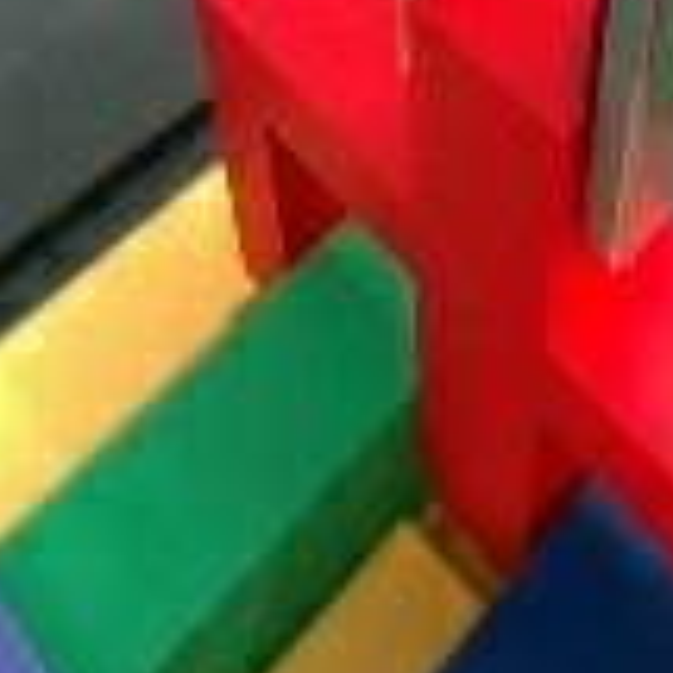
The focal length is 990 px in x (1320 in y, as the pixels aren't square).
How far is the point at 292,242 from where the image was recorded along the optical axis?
235 millimetres

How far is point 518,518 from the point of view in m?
0.188

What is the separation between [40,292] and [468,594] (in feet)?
0.617

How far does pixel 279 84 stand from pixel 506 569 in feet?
0.283

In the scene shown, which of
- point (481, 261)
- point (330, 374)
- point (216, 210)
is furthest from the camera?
point (216, 210)

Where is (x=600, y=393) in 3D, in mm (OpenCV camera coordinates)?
(40, 6, 145)

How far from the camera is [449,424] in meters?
0.193

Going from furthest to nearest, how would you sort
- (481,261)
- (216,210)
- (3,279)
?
(3,279) > (216,210) > (481,261)

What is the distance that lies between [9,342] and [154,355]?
0.036m

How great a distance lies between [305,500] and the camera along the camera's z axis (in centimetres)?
19.0

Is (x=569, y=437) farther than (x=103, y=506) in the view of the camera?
No

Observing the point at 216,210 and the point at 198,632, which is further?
the point at 216,210

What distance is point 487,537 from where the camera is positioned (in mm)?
202

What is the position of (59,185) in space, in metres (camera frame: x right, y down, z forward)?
(-0.091, -0.038, 0.344)

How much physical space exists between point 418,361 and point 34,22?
0.673 feet

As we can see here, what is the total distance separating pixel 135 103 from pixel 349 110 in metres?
0.195

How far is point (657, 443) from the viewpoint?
140mm

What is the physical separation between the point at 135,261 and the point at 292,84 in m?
0.094

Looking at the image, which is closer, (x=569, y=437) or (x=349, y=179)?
(x=569, y=437)

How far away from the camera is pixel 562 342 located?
0.151 metres

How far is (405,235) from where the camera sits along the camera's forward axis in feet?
0.570

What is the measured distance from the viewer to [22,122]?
1.112ft

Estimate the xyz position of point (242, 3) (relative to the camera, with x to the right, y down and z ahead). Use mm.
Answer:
(-18, -48, 192)
